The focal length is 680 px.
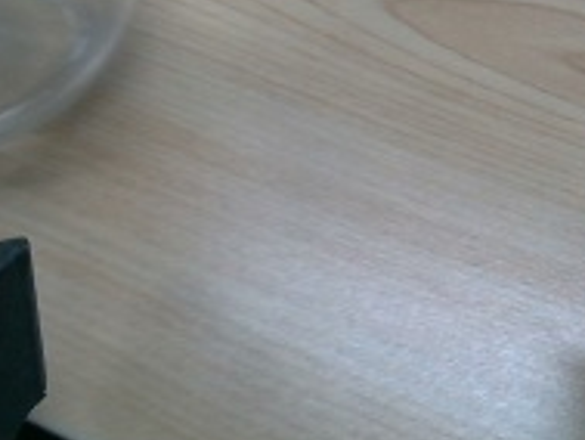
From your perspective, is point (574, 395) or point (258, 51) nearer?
point (574, 395)

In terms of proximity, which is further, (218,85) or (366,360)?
(218,85)

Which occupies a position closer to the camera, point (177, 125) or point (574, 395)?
point (574, 395)

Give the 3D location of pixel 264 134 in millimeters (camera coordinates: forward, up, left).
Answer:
(132, 17, 5)

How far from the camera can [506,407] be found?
0.343 ft

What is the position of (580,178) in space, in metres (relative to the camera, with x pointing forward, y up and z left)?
(0.124, 0.008, -0.053)

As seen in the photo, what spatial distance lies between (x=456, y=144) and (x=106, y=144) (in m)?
0.068

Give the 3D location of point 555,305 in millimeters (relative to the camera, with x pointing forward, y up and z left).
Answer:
(112, -14, -44)

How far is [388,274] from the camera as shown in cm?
11.6

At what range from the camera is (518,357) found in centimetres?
10.8

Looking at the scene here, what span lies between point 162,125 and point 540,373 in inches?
3.26

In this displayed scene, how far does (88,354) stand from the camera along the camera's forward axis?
0.112 meters

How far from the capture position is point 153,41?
0.144 meters

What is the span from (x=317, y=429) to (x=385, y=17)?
8.8 centimetres

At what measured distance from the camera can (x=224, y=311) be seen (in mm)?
115

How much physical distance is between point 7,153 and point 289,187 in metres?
0.056

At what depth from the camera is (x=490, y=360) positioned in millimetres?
108

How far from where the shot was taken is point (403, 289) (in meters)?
0.115

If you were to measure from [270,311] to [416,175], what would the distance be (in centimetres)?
3.8

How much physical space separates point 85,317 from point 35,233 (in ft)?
0.066

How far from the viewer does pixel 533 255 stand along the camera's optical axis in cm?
11.7
